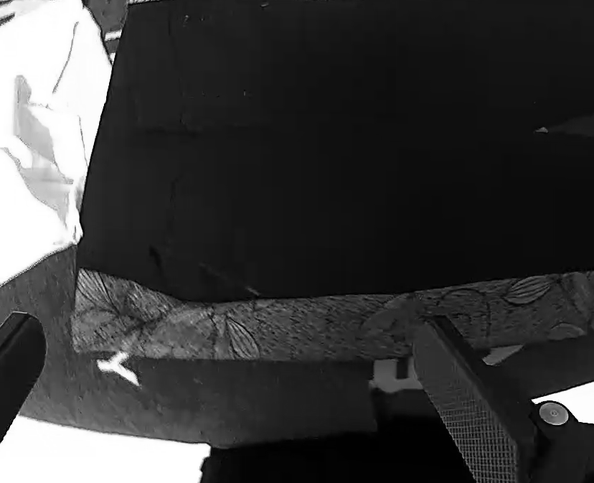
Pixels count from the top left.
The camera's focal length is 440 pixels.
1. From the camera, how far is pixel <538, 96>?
33.6 cm.
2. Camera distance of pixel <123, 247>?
29.8 cm.
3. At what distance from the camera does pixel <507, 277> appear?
31.0 cm.
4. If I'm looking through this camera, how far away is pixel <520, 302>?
30.8 cm.
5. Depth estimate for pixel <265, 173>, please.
32.0 cm.
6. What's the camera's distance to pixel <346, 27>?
35.1 cm.
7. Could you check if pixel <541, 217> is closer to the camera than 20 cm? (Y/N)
N.
